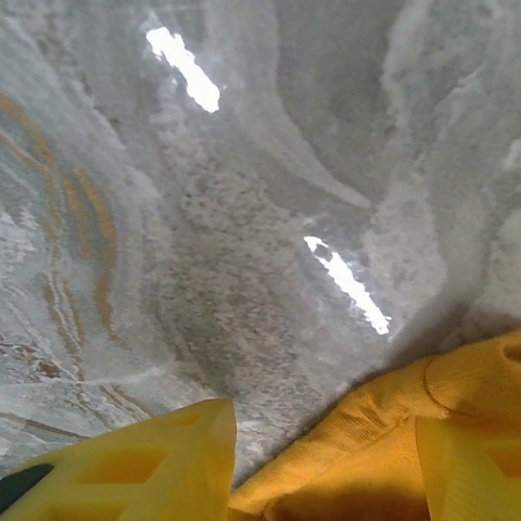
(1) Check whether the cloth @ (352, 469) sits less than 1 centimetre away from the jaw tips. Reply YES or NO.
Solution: NO
